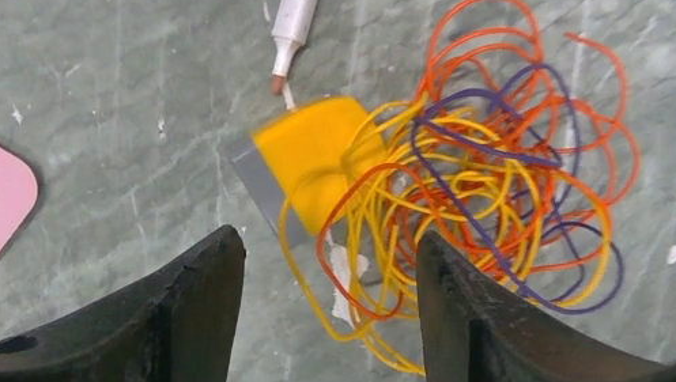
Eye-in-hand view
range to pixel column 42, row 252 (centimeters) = 21.2
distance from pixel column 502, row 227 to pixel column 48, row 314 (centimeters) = 18.0
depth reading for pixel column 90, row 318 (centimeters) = 8.9
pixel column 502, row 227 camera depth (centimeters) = 24.7
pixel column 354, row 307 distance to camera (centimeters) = 24.7
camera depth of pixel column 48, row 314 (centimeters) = 21.8
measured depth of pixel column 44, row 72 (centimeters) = 20.1
